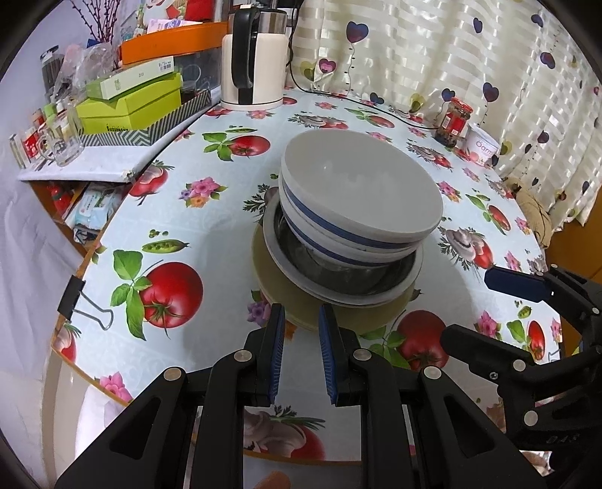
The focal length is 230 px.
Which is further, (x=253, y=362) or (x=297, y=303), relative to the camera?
(x=297, y=303)

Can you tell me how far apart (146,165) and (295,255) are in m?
0.338

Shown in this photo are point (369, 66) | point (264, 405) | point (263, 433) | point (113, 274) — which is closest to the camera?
point (264, 405)

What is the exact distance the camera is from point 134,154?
11.98 inches

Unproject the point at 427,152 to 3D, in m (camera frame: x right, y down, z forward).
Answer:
(0.280, -0.218, 0.416)

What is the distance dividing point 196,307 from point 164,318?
0.107ft

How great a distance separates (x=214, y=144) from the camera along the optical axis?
324 mm

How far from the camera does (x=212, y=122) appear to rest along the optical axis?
1.221 feet

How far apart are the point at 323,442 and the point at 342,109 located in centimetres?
61.1

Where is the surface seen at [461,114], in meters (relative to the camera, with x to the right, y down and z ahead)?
(0.397, -0.337, 0.386)

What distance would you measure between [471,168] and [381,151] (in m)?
0.474

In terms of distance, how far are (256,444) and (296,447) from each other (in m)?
0.030

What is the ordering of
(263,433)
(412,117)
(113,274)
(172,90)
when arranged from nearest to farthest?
(263,433), (113,274), (172,90), (412,117)

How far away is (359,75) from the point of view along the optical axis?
477 millimetres

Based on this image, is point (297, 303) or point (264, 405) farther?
point (297, 303)

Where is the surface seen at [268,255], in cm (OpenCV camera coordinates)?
(-2.4, 0.2, 18.0)

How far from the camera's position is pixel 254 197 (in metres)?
0.264

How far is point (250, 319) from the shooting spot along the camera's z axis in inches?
7.30

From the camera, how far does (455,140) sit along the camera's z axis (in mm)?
452

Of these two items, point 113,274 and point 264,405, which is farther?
point 113,274

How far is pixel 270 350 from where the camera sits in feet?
0.268

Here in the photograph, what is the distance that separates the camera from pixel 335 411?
14.8 centimetres

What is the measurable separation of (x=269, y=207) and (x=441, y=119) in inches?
26.59
